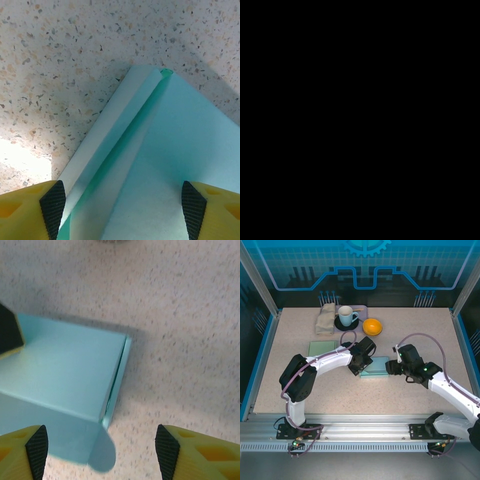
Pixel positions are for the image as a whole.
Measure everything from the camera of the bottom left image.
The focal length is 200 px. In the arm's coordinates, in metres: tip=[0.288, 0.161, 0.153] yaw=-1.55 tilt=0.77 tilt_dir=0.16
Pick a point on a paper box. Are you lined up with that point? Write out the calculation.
Paper box: pixel (53, 370)
Going straight down, the gripper lands at: (117, 427)
Error right in the picture ≈ -0.058 m
Error up in the picture ≈ 0.054 m
Picture right, in the arm's axes = (cos(yaw), sin(yaw)) = (cos(-1.55), sin(-1.55)) = (0.021, -1.000)
Picture up, in the arm's axes = (-sin(yaw), cos(yaw)) = (1.000, 0.021)
Move = error right × picture right + error up × picture up = -0.058 × (0.021, -1.000) + 0.054 × (1.000, 0.021) = (0.053, 0.059) m
New position = tip + move = (0.288, 0.161) + (0.053, 0.059) = (0.341, 0.220) m
Length of the move = √(0.053² + 0.059²) = 0.079 m
Lined up (within 0.02 m)? 0.079 ≥ 0.02, so no
